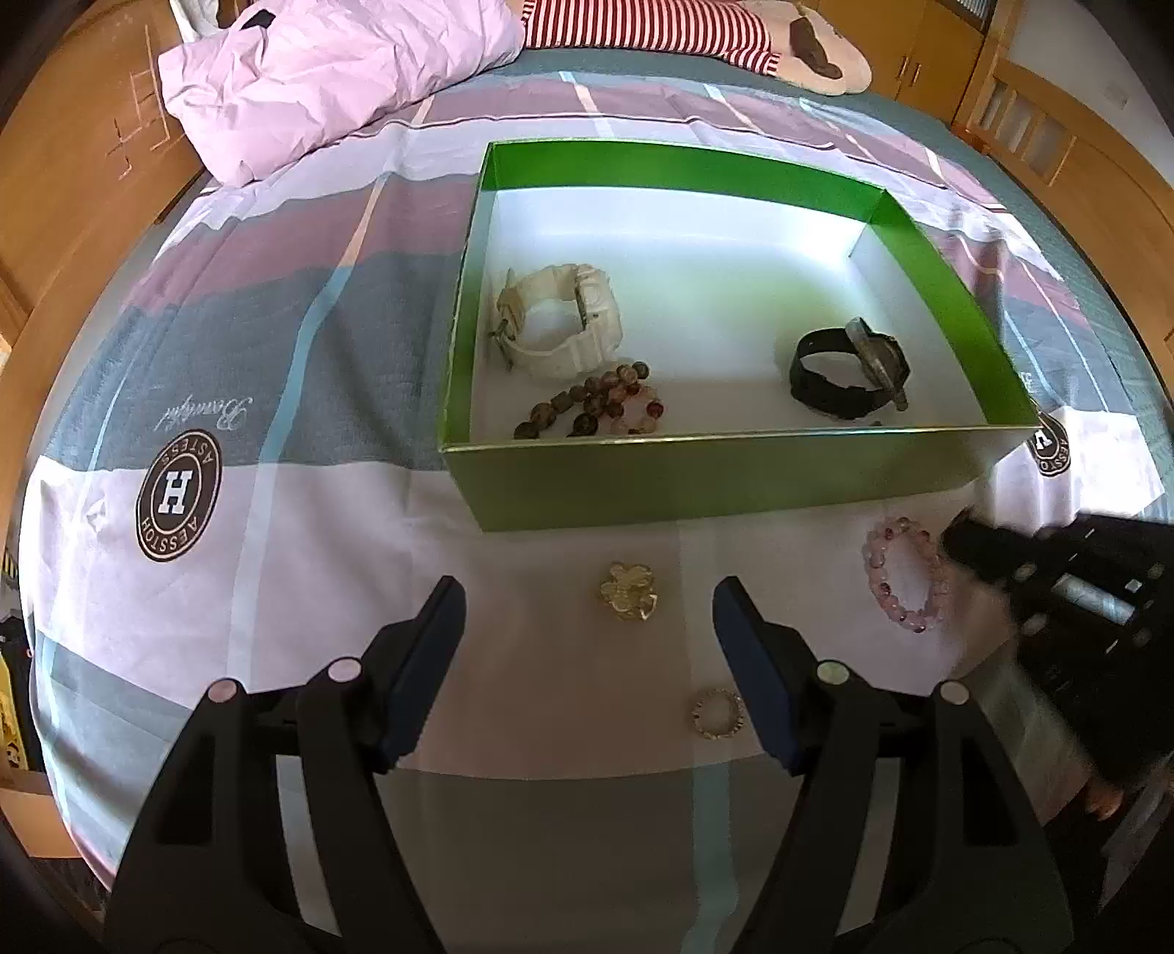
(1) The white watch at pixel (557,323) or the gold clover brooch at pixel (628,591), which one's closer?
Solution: gold clover brooch
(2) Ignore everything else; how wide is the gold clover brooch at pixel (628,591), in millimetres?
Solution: 23
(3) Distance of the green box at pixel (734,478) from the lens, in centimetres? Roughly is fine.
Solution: 15
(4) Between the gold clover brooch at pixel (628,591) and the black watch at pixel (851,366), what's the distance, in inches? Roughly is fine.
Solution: 8
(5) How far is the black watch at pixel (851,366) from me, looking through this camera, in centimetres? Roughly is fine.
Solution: 24
